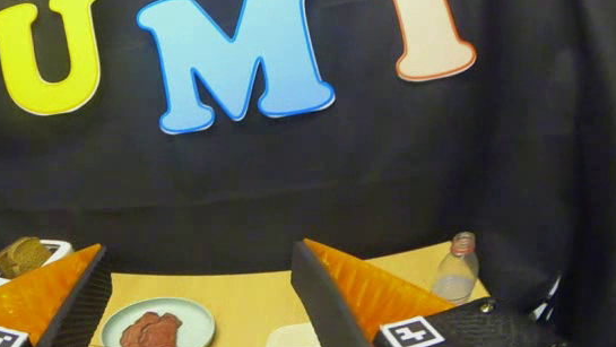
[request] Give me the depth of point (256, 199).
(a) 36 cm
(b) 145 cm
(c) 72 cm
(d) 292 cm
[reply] (c) 72 cm
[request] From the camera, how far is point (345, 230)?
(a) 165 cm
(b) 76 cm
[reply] (b) 76 cm
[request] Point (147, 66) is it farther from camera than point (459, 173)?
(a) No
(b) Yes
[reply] (a) No
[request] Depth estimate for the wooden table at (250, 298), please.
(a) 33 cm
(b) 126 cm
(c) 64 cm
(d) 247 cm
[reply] (c) 64 cm
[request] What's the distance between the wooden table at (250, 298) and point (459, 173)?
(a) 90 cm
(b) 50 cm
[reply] (b) 50 cm
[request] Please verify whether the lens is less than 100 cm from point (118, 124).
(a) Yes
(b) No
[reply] (a) Yes
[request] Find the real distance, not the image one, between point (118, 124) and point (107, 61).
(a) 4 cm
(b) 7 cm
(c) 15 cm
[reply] (c) 15 cm
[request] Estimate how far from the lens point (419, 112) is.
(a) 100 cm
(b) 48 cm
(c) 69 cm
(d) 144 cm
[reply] (c) 69 cm
